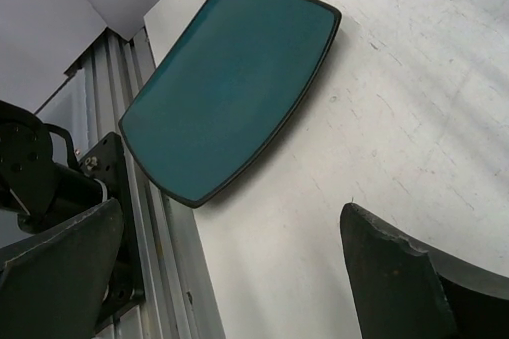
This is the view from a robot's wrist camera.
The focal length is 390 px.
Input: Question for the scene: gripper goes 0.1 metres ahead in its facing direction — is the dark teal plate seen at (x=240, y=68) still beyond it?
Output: yes
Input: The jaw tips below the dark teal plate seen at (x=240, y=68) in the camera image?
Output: yes
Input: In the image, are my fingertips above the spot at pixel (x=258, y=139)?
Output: no
